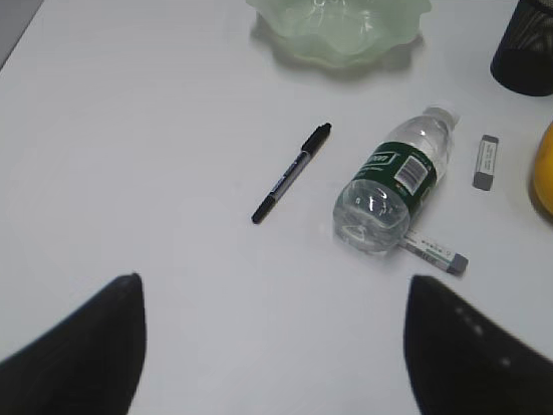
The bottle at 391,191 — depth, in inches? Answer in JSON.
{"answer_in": 15.0}
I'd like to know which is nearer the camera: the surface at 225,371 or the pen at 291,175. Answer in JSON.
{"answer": "surface at 225,371"}
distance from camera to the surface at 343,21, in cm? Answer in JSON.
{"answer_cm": 63.1}
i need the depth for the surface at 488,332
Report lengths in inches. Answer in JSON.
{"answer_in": 3.6}
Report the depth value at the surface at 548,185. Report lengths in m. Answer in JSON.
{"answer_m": 0.425}
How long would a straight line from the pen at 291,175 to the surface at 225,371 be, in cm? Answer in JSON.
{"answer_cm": 18.3}
